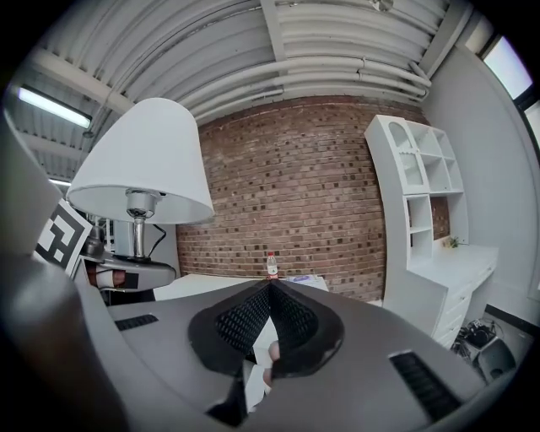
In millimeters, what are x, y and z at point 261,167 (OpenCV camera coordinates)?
(-74, -457, 1134)

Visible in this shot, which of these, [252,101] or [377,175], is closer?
[377,175]

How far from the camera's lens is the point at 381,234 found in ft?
2.885

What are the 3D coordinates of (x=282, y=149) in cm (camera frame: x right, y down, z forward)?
(11.4, -62.3, 110.1)

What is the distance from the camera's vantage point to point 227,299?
7.2 cm

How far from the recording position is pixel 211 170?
125.7 cm

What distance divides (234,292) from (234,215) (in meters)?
1.126

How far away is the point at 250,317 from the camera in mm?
76

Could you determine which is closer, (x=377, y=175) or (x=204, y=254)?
(x=377, y=175)

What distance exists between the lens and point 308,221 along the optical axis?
1.023 m

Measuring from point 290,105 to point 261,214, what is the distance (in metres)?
1.213

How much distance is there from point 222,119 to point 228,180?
855 millimetres

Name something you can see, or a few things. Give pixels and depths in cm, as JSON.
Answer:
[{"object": "small bottle", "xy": [271, 265], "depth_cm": 80.6}]

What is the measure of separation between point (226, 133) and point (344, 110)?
4.282ft

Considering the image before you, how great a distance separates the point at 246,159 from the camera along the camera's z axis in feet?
3.845

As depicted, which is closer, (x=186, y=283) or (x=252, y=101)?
(x=186, y=283)

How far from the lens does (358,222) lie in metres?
0.933

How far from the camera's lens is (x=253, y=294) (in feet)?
0.271
